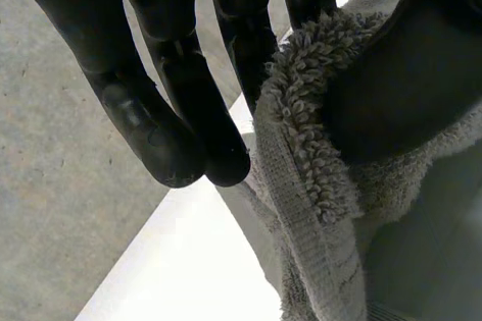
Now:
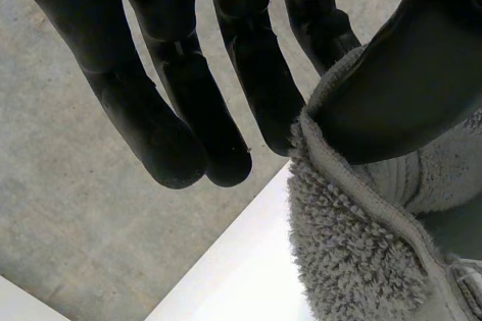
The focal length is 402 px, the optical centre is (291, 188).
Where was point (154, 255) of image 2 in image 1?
[52, 282]
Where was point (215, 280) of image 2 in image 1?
[113, 305]
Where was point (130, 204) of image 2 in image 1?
[14, 233]
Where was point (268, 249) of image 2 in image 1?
[158, 268]
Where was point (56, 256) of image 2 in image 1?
out of view
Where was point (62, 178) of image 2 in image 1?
out of view
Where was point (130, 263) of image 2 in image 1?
[24, 295]
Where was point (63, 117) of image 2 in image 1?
out of view
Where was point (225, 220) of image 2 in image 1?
[127, 235]
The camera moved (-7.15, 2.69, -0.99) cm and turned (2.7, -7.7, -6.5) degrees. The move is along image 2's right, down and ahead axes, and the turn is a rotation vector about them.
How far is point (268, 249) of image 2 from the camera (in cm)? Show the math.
Same point in image 1: (158, 268)
Lens distortion: small
With the camera's turn undone = (158, 268) rotated by (-2.7, 7.7, 6.5) degrees = (206, 272)
Disparity in x = 206 − 268 = -62 px
Pixels from centre = 206 − 291 = -85 px
Depth = (focal length × move right − pixels from centre × move ahead) / disparity = (402 × (-7.15) − (-85) × (-0.99)) / (-62) = (-2874.3 − 84.15) / (-62) = -2958.45 / (-62) = 47.7 cm
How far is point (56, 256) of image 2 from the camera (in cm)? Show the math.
Same point in image 1: out of view, so can't triangulate
Depth by eye ≈ 60.3 cm
